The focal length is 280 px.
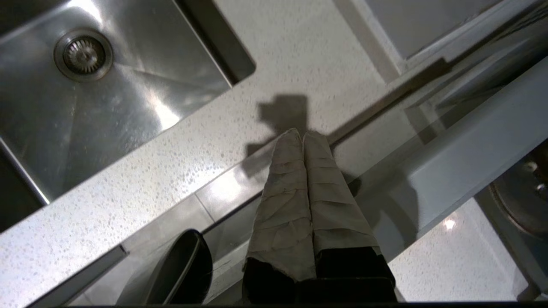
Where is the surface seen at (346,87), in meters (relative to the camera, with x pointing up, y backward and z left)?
(0.110, -0.430, -0.112)

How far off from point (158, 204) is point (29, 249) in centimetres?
18.0

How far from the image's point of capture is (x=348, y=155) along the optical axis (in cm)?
42.4

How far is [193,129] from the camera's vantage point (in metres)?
0.409

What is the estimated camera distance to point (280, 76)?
42.2cm

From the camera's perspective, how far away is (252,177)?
0.415 m

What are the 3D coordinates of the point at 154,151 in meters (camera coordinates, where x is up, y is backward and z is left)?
(0.011, -0.399, 0.172)

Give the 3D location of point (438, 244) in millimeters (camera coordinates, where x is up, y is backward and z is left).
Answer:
(-139, -444, -265)

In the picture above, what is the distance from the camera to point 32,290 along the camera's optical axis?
37.5 centimetres

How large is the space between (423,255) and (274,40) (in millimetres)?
412

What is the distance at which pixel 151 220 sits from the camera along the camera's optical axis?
0.394 m

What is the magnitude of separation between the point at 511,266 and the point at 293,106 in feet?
1.469

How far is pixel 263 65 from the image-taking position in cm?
42.1

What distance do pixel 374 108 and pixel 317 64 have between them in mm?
112

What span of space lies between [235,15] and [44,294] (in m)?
0.484

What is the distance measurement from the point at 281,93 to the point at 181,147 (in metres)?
0.169

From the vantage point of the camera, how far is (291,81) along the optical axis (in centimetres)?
42.4

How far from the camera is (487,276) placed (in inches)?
17.80
